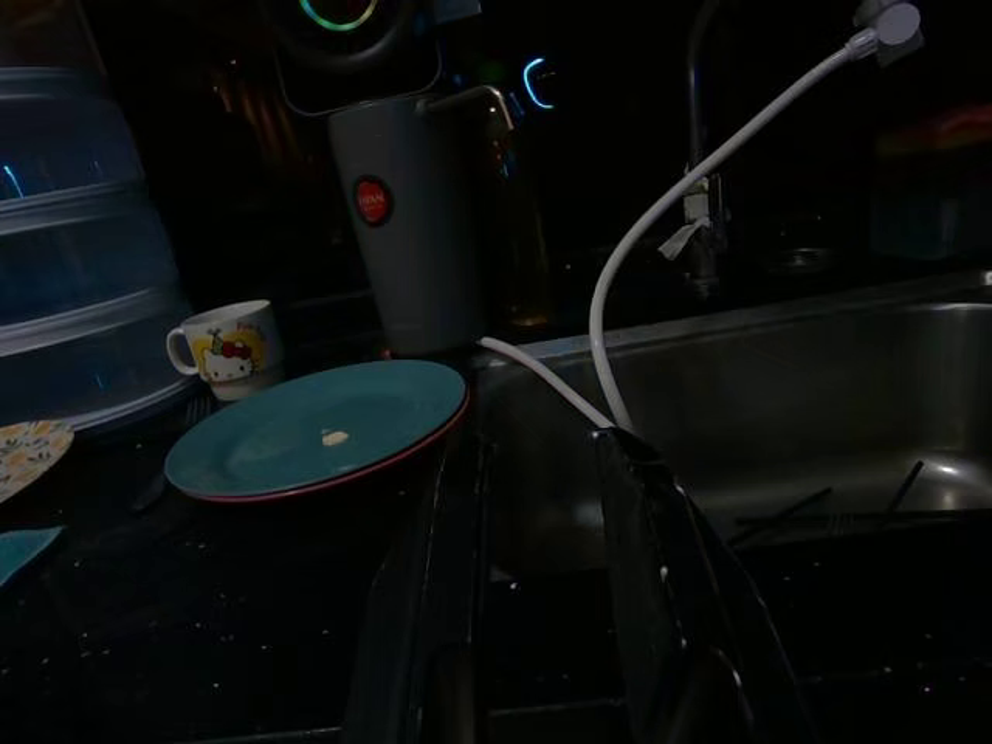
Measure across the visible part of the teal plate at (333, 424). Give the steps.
Real span: about 21.6 cm
Opposite edges: (164, 475), (466, 385)
Span in pixels = sqrt((466 - 164)^2 + (475 - 385)^2) = 315 px
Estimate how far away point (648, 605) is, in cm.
7.5
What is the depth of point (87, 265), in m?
0.603
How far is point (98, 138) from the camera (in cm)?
61.7
